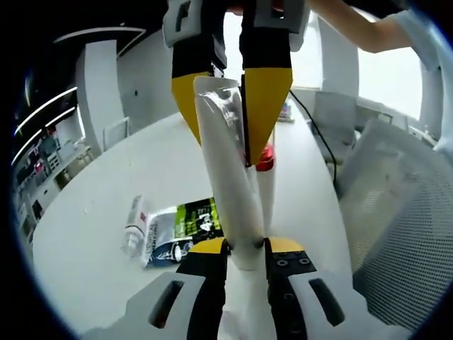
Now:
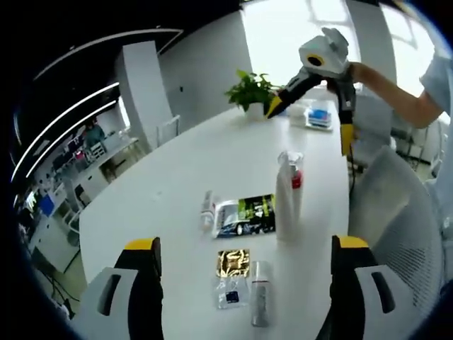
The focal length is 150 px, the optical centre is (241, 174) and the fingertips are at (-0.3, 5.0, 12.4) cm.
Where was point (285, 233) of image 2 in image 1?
[249, 256]
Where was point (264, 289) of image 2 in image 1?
out of view
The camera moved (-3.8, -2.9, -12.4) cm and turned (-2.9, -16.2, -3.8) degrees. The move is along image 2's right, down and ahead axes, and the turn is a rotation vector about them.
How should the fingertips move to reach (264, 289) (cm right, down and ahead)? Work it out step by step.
In image 1: out of view, so can't triangulate
Depth by eye ~ 18.2 cm
Right of the camera ~ 3.5 cm
Down from the camera ~ 18.0 cm
Offset = (right, down, depth) - fingertips = (3.5, 18.0, 18.2) - (-0.3, 5.0, 12.4) = (3.8, 13.0, 5.8) cm
Between the fingers? no
